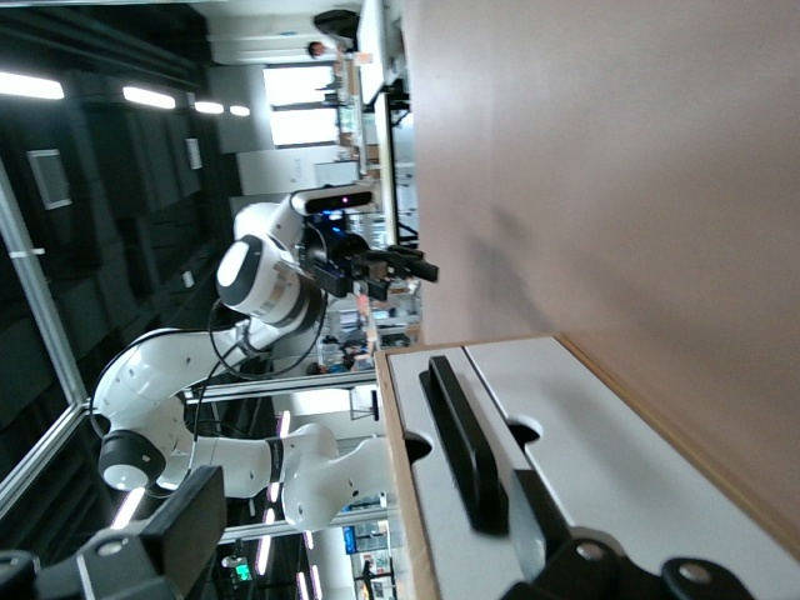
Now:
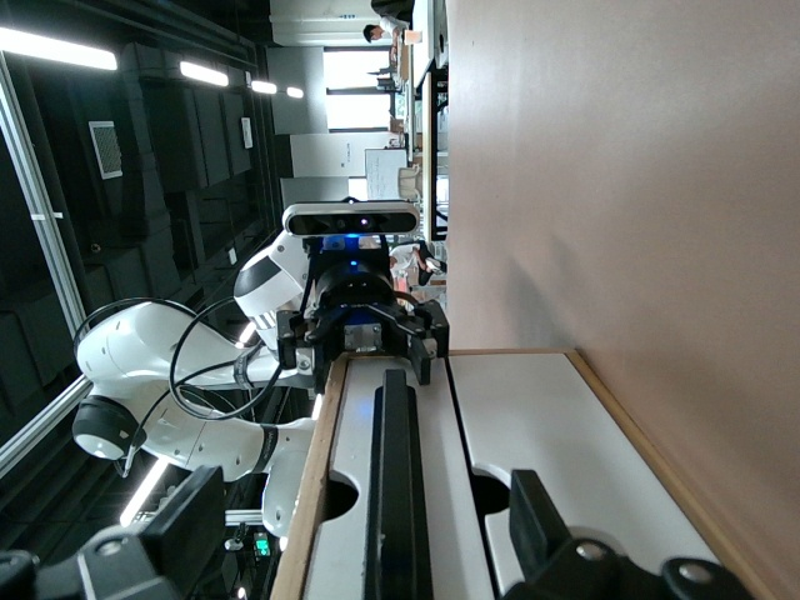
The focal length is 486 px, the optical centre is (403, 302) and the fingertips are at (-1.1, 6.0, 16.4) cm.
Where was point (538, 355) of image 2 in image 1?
[530, 340]
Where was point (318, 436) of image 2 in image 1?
[387, 410]
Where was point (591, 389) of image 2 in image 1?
[581, 362]
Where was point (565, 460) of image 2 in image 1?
[574, 412]
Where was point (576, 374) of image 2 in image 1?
[567, 351]
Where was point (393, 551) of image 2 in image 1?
[483, 461]
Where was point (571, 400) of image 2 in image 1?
[567, 370]
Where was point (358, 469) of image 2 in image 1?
[425, 428]
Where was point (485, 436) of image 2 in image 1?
[510, 398]
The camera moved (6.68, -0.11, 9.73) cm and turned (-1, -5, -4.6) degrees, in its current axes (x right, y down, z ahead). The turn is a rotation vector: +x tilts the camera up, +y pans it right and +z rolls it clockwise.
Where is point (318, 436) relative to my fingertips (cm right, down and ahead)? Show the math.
Same point in image 1: (387, 410)
Lens distortion: small
Corrected for the turn = (387, 410) rotated by (1, 5, 4.6) degrees = (421, 401)
Parallax in x = 421 − 318 = 103 px
Pixels from centre = 421 − 403 = 18 px
Depth = (focal length × move right − pixels from centre × move ahead) / parallax = (486 × 6.68 − 18 × 9.73) / 103 = (3246.48 − 175.14) / 103 = 3071.34 / 103 = 29.8 cm
Right of the camera = (x − centre x) × depth / focal length = (318 − 403) × 29.8 / 486 = -5.2 cm
Down from the camera = (y − centre y) × depth / focal length = (436 − 302) × 29.8 / 486 = 8.2 cm
From the fingertips = (right, down, depth) − fingertips = (-5.2, 8.2, 29.8) − (-1.1, 6.0, 16.4) = (-4.1, 2.2, 13.4) cm
Between the fingers? no
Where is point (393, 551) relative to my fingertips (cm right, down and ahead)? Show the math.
Same point in image 1: (483, 461)
Lens distortion: small
Corrected for the turn = (483, 461) rotated by (1, 5, 4.6) degrees = (514, 462)
Parallax in x = 514 − 393 = 121 px
Pixels from centre = 514 − 403 = 111 px
Depth = (focal length × move right − pixels from centre × move ahead) / parallax = (486 × 6.68 − 111 × 9.73) / 121 = (3246.48 − 1080.03) / 121 = 2166.45 / 121 = 17.9 cm
Right of the camera = (x − centre x) × depth / focal length = (393 − 403) × 17.9 / 486 = -0.4 cm
Down from the camera = (y − centre y) × depth / focal length = (551 − 302) × 17.9 / 486 = 9.2 cm
From the fingertips = (right, down, depth) − fingertips = (-0.4, 9.2, 17.9) − (-1.1, 6.0, 16.4) = (0.7, 3.2, 1.5) cm
Between the fingers? no
